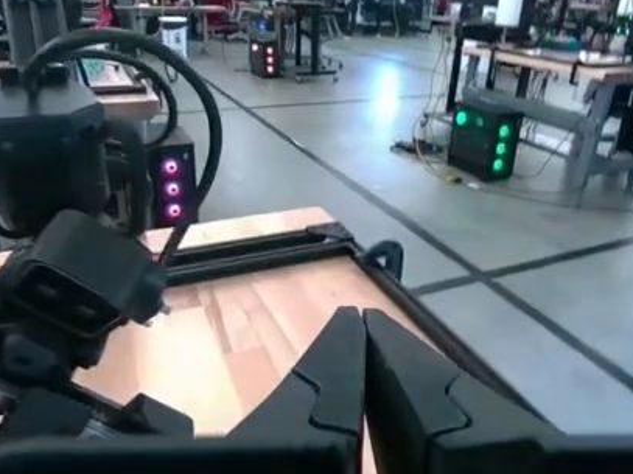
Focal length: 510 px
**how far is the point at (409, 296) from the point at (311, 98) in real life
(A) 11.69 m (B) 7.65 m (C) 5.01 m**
C

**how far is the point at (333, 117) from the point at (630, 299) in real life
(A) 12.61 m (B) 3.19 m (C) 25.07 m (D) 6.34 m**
B

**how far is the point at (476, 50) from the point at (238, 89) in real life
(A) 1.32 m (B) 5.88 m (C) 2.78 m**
C

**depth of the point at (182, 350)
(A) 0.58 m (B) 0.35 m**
A

